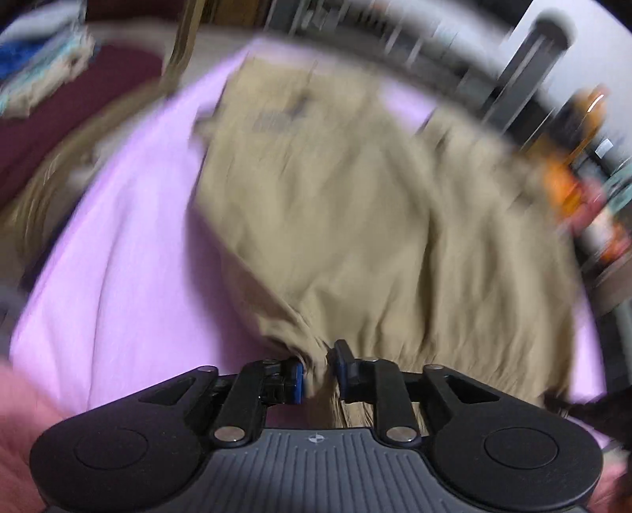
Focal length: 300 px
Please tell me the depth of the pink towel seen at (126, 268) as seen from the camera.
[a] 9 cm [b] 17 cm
[b] 17 cm

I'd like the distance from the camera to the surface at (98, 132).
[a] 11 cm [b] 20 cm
[b] 20 cm

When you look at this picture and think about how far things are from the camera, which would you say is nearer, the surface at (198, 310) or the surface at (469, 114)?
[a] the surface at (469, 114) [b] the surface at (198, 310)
[b] the surface at (198, 310)

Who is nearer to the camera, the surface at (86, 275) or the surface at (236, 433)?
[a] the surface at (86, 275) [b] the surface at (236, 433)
[b] the surface at (236, 433)

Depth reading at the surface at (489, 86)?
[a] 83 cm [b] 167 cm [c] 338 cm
[b] 167 cm

